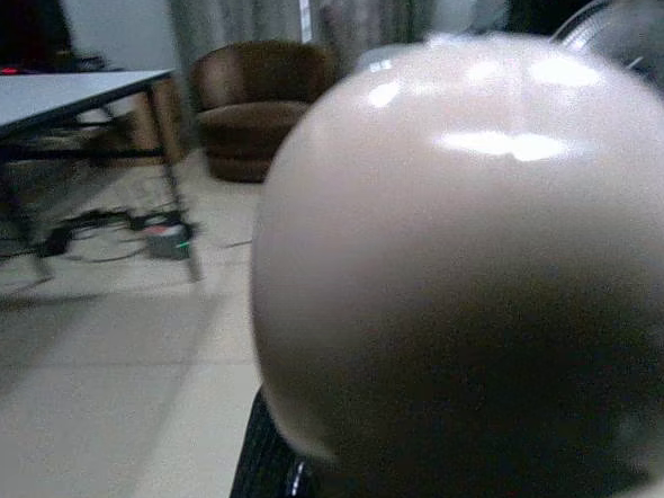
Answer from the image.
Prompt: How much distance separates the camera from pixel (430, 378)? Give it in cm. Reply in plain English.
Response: Close to 6.4 centimeters.

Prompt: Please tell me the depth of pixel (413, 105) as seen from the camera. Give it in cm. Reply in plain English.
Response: Around 7.0 centimeters.

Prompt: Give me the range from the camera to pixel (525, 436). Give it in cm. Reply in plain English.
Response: 6.7 centimeters.

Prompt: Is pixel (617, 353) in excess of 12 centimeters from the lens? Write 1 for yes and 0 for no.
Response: 0

